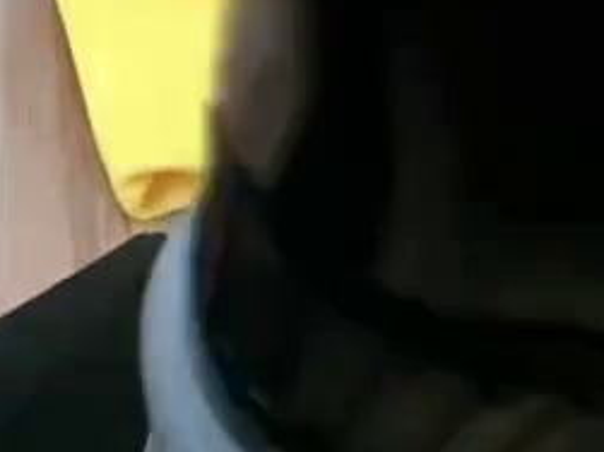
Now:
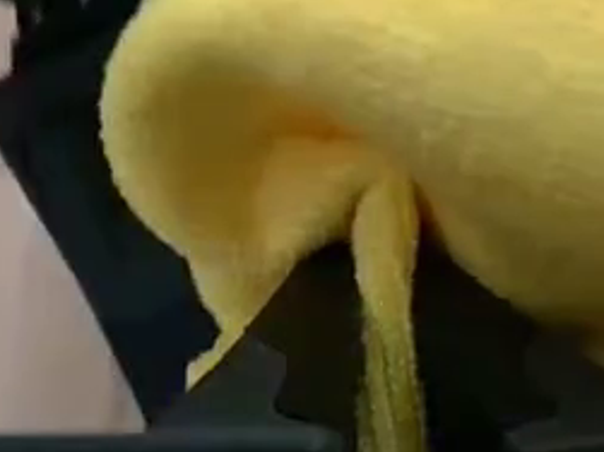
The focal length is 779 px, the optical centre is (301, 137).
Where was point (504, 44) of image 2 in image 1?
out of view
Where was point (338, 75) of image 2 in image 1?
out of view
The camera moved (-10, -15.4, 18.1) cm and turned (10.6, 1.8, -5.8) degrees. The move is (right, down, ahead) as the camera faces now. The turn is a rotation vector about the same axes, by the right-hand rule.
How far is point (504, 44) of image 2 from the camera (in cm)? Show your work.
Same point in image 1: out of view, so can't triangulate
Depth ≈ 7.5 cm
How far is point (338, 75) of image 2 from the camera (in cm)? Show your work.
Same point in image 1: out of view, so can't triangulate
Depth ≈ 7.7 cm
